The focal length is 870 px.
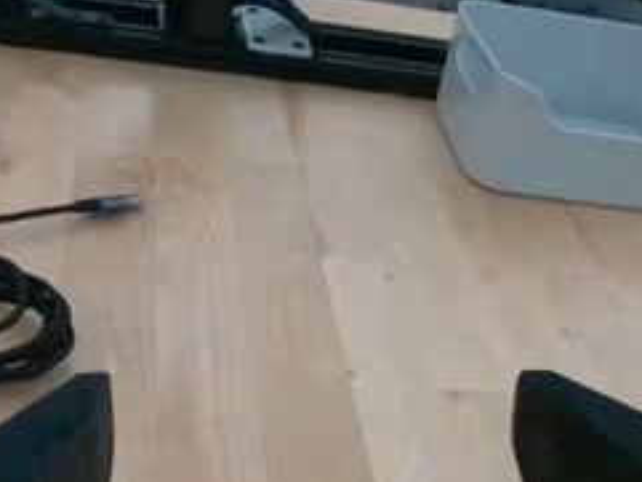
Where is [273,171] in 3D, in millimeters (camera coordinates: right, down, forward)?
(-31, -43, 537)

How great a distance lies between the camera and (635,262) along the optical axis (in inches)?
21.72

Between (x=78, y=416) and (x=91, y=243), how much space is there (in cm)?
36.5

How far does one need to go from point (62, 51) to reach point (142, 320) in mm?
273

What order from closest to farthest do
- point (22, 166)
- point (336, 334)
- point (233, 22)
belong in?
point (336, 334), point (22, 166), point (233, 22)

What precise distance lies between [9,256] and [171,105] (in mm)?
191

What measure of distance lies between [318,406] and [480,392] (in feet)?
0.281

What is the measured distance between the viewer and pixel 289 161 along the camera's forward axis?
0.549 meters

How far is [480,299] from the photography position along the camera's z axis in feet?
1.588

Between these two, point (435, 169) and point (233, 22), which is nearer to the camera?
point (435, 169)

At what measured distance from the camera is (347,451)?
373 mm

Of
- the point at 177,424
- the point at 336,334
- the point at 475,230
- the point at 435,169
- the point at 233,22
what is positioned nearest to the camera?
the point at 177,424

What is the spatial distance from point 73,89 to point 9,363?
0.260 meters

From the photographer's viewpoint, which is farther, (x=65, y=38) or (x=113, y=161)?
(x=65, y=38)

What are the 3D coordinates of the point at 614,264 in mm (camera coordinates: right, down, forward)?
(175, 15, 543)

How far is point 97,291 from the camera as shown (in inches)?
16.26

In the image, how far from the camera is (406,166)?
580 mm

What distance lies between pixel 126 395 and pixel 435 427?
0.462ft

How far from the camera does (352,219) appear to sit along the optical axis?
0.515 meters

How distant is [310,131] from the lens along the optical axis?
58.6 centimetres

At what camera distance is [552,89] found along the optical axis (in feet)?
2.185

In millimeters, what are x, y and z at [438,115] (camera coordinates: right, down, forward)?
(82, -90, 631)

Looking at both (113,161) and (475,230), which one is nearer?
(113,161)
